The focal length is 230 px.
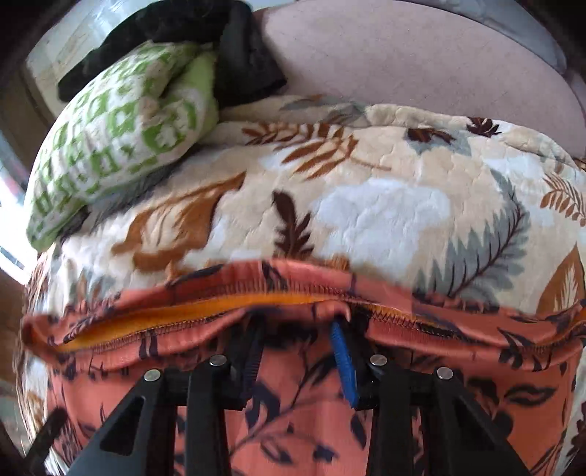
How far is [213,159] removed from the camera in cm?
24.2

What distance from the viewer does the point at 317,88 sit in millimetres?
218

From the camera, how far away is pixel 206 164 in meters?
0.239

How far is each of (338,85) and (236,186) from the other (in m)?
0.181

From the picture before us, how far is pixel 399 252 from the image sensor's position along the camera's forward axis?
0.144 m

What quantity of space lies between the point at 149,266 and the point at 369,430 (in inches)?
7.84

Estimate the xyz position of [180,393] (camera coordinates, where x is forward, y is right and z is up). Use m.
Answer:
(0.062, -0.042, -0.048)

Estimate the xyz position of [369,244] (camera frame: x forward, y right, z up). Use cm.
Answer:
(14.9, 4.9, 0.9)

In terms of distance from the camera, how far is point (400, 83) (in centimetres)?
19.4

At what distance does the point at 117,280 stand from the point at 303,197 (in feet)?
0.639

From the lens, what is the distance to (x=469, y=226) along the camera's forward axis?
139mm

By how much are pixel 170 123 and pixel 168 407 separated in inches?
9.45

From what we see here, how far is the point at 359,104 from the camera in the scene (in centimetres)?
22.4

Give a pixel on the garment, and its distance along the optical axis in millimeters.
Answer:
[293,402], 100 millimeters

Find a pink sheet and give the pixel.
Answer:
(421,62)

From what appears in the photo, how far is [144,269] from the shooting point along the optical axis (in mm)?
163

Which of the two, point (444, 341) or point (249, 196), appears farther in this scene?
point (249, 196)

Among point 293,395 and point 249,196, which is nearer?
point 293,395
